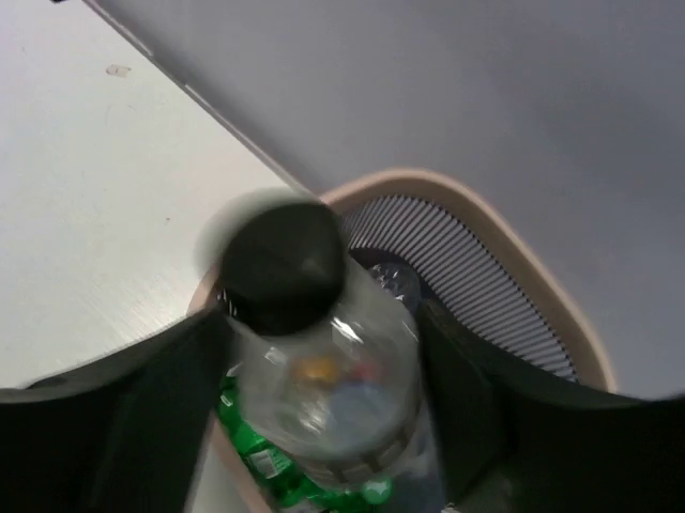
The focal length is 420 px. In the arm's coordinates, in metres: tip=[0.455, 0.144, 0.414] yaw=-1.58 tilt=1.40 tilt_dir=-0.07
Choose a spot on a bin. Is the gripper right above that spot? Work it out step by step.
Bin: at (414, 218)
Spot straight below the gripper: (325, 309)
Gap right in the picture: about 0.112 m
Gap up in the picture: about 0.145 m
Picture right, in the arm's axes = (cos(yaw), sin(yaw)) = (cos(-1.58), sin(-1.58)) = (-0.009, -1.000)
Picture up, in the arm's axes = (-sin(yaw), cos(yaw)) = (1.000, -0.009)
Move = gap right * picture right + gap up * picture up = 0.112 * (-0.009, -1.000) + 0.145 * (1.000, -0.009) = (0.144, -0.113) m
Goal = tip + move = (0.455, 0.144) + (0.144, -0.113) = (0.599, 0.031) m
Distance to move = sqrt(0.144^2 + (-0.113)^2) = 0.183 m
Lined up (within 0.02 m)? 0.183 >= 0.02, so no
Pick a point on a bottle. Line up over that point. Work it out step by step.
Bottle: at (329, 378)
Spot straight below the gripper: (325, 309)
Gap right in the picture: about 0.006 m
Gap up in the picture: about -0.021 m
Picture right, in the arm's axes = (cos(yaw), sin(yaw)) = (cos(-1.58), sin(-1.58)) = (-0.009, -1.000)
Picture up, in the arm's axes = (-sin(yaw), cos(yaw)) = (1.000, -0.009)
Move = gap right * picture right + gap up * picture up = 0.006 * (-0.009, -1.000) + (-0.021) * (1.000, -0.009) = (-0.021, -0.006) m
Goal = tip + move = (0.455, 0.144) + (-0.021, -0.006) = (0.434, 0.138) m
Distance to move = sqrt((-0.021)^2 + (-0.006)^2) = 0.022 m
Lined up before the move (within 0.02 m)? 0.022 >= 0.02, so no
